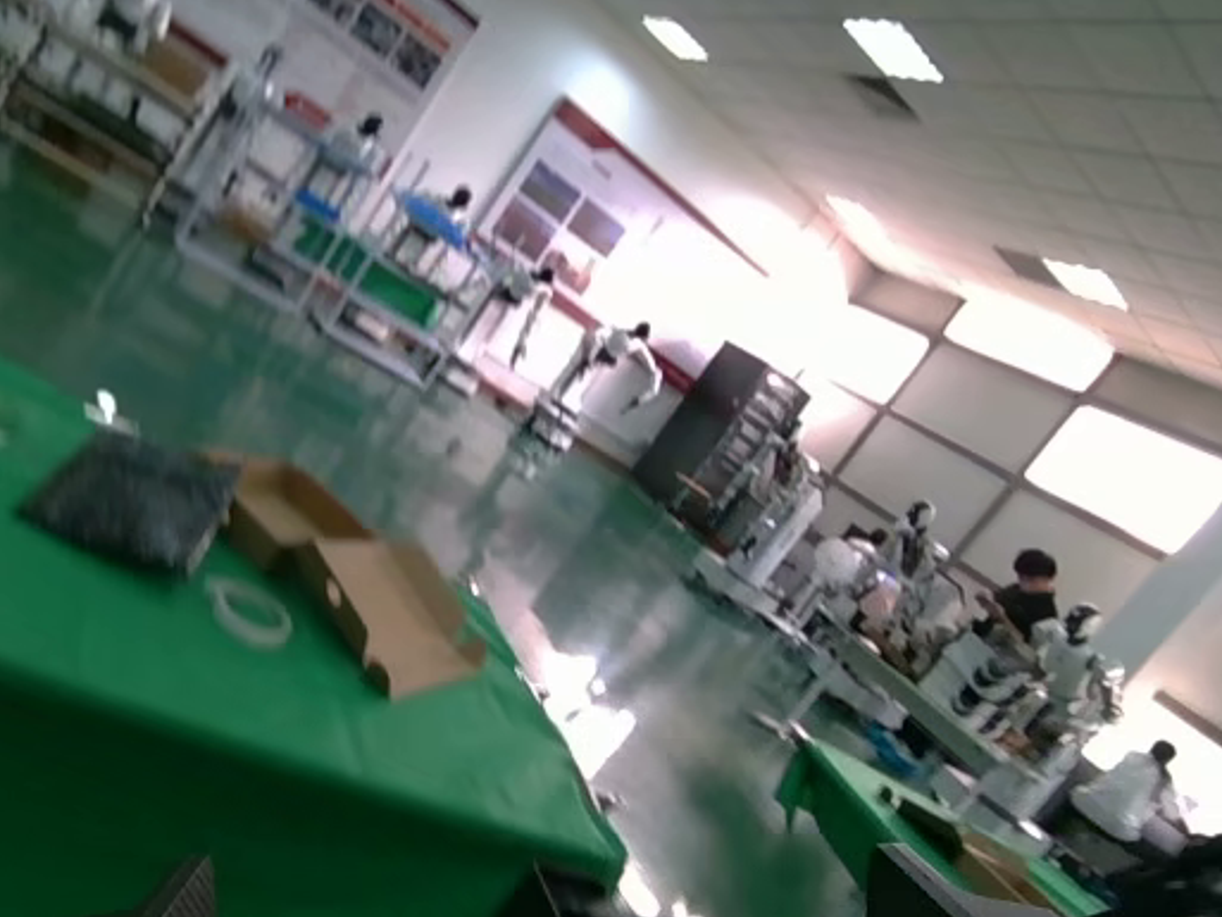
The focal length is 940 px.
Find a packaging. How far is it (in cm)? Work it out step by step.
Location: (384, 591)
Edge pixels: (349, 541), (444, 684)
Span in the image = √((444 − 349)² + (684 − 541)²) = 172 px
Real span ≈ 21.4 cm
Distance from the camera = focal length × real span / span in the image = 940 × 21.4 / 172 = 117.0 cm
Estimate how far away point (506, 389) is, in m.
8.500
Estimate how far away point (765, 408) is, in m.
8.239
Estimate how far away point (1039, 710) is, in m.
4.222
